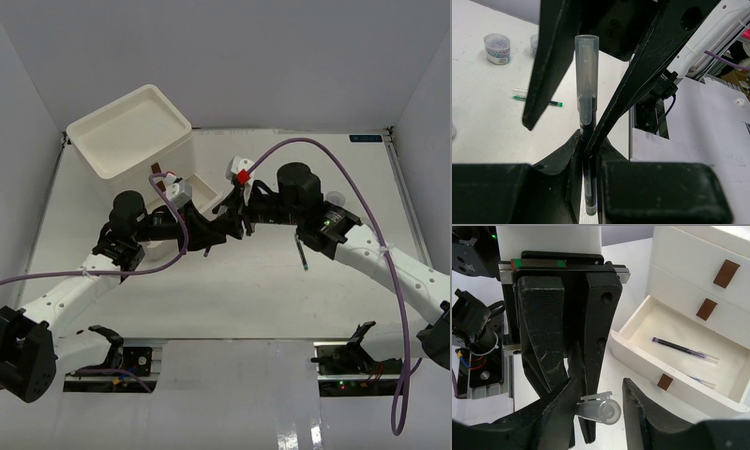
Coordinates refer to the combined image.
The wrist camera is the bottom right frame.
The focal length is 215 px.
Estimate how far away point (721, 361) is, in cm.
44.2
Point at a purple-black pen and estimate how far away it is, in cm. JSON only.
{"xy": [685, 349], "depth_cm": 45.5}
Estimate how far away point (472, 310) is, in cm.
37.9
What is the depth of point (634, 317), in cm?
42.7
